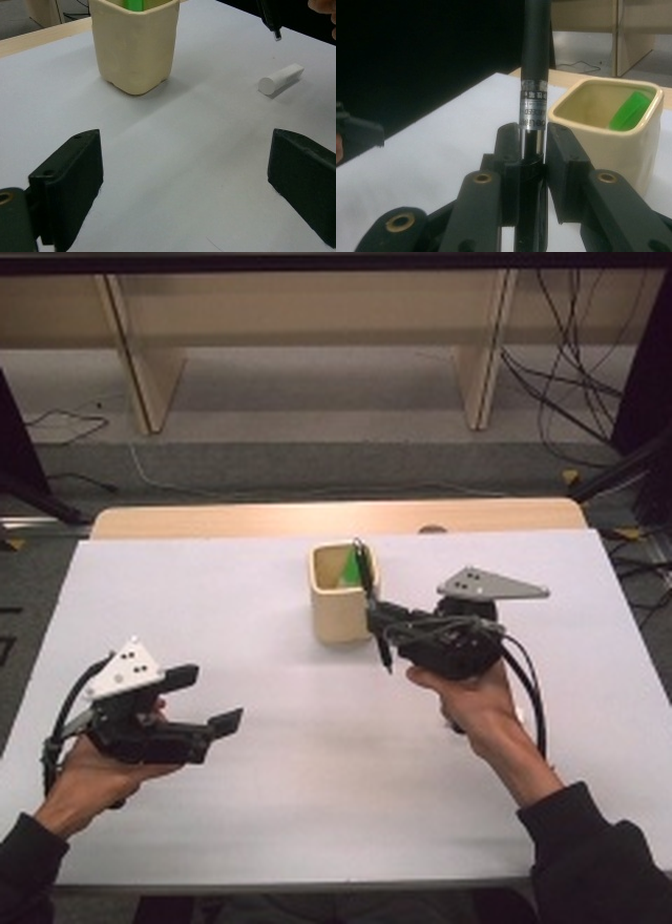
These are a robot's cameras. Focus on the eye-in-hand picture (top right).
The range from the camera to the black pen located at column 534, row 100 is 97 millimetres.
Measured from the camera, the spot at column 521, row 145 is 96 millimetres away.
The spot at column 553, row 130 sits 98 millimetres from the camera.
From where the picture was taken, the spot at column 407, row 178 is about 360 millimetres away.
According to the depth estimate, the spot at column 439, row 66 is 914 millimetres from the camera.
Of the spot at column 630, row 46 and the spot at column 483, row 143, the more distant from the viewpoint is the spot at column 630, row 46.
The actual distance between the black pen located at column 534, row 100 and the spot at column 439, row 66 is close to 889 millimetres.
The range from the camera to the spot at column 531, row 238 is 90 millimetres.
